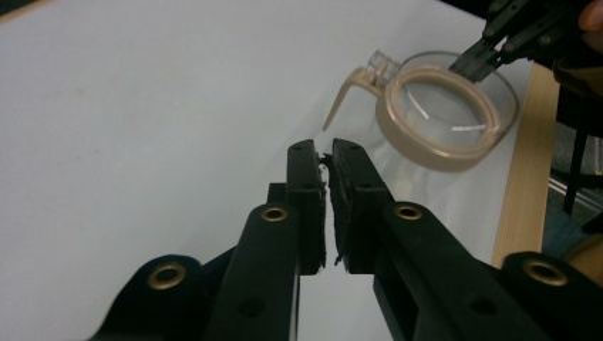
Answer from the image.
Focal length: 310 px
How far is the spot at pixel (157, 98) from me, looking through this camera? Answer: 0.28 m
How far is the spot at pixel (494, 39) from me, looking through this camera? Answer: 0.25 m
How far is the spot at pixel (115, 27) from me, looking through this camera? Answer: 0.32 m
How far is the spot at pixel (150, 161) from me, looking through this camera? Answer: 0.25 m
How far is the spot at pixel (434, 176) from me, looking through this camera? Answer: 0.29 m
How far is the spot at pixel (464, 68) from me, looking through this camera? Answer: 0.25 m
